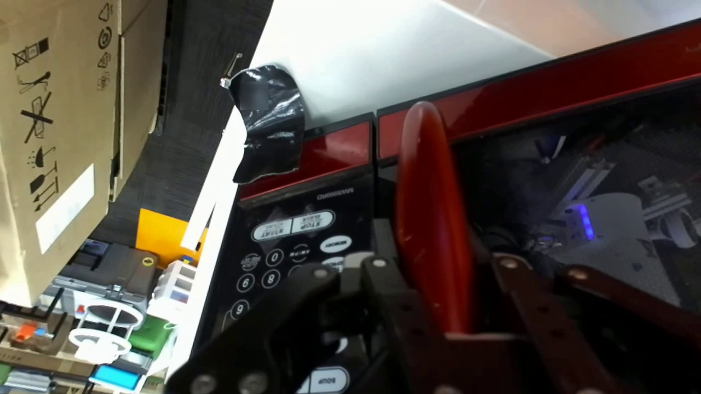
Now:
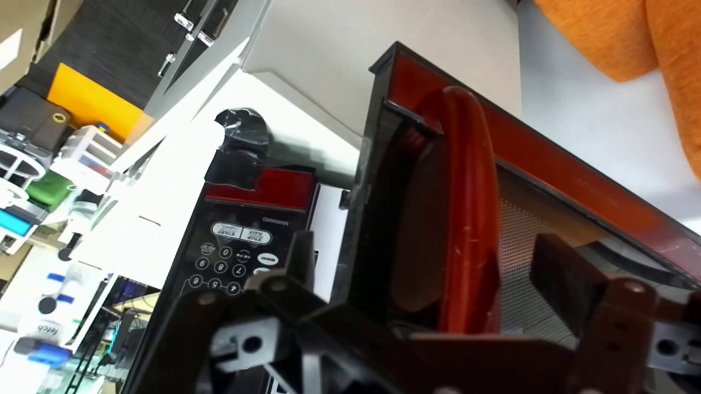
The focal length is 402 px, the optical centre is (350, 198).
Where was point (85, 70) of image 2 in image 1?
[162, 209]
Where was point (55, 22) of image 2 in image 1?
[122, 156]
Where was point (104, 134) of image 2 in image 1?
[188, 265]
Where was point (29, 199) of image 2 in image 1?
[133, 349]
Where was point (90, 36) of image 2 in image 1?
[160, 175]
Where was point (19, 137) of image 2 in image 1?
[116, 288]
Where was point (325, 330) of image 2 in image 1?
on the gripper
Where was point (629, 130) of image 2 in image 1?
out of view
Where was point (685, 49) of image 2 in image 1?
out of view
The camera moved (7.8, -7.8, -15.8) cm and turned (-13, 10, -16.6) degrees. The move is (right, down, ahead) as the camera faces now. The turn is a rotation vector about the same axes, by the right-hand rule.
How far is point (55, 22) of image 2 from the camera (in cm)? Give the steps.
In image 1: (122, 156)
Lens distortion: small
With the camera's turn undone = (122, 156) rotated by (13, -10, 16.6) degrees = (37, -42)
Disparity in y = -42 − 22 = -64 px
Pixels from centre = -42 − 198 = -240 px
Depth = (focal length × move down − pixels from centre × move ahead) ÷ disparity = (402 × (-7.8) − (-240) × (-15.8)) ÷ (-64) = (-3135.6 − 3792) ÷ (-64) = -6927.6 ÷ (-64) = 108.2 cm
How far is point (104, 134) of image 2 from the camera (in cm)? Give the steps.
In image 1: (188, 265)
Lens distortion: small
With the camera's turn undone = (188, 265) rotated by (13, -10, 16.6) degrees = (99, 112)
Disparity in y = 112 − 134 = -22 px
Pixels from centre = 112 − 198 = -86 px
Depth = (focal length × move down − pixels from centre × move ahead) ÷ disparity = (402 × (-7.8) − (-86) × (-15.8)) ÷ (-22) = (-3135.6 − 1358.8) ÷ (-22) = -4494.4 ÷ (-22) = 204.3 cm
